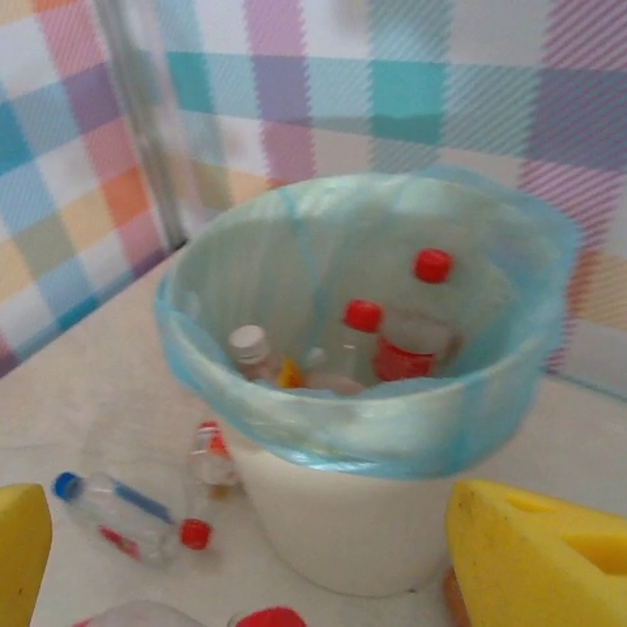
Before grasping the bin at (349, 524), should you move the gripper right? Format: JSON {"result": true}
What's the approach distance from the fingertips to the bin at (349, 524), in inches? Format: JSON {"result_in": 7.5}
